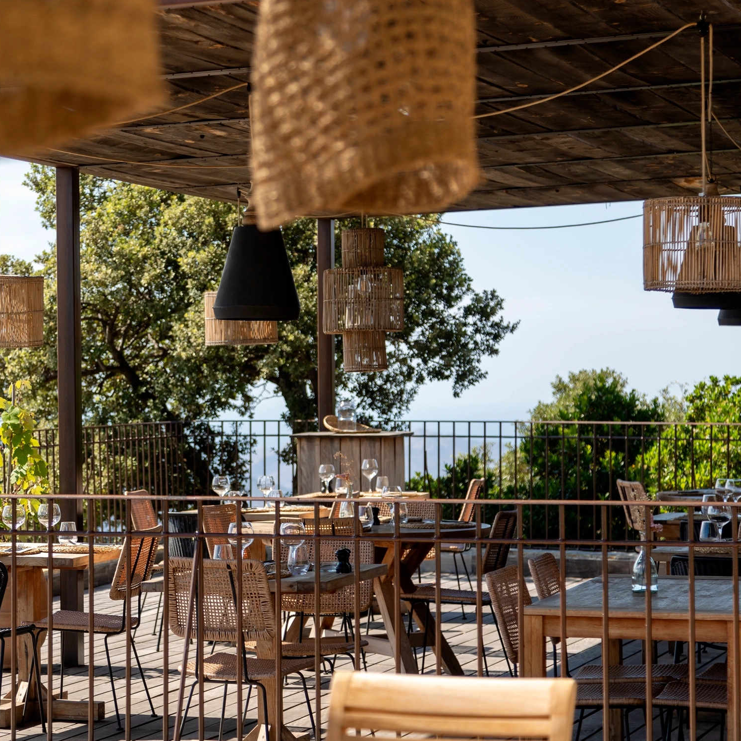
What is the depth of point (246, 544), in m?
4.859
